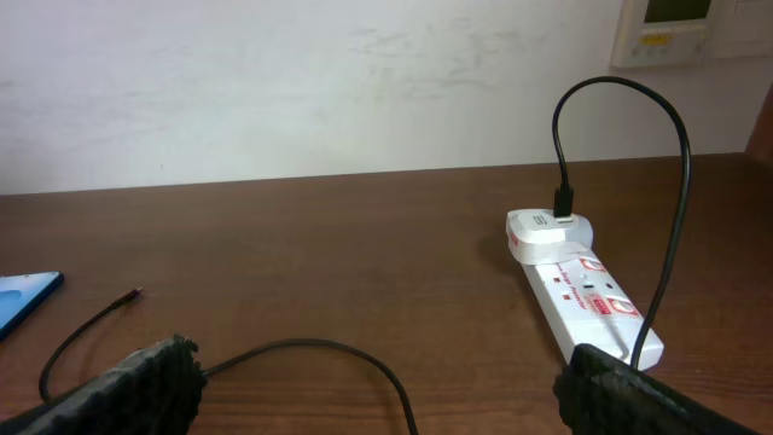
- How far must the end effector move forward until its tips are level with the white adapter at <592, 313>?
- 168 mm
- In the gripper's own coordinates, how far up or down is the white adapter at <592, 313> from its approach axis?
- down by 119 mm
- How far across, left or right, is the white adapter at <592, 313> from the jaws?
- right by 158 mm
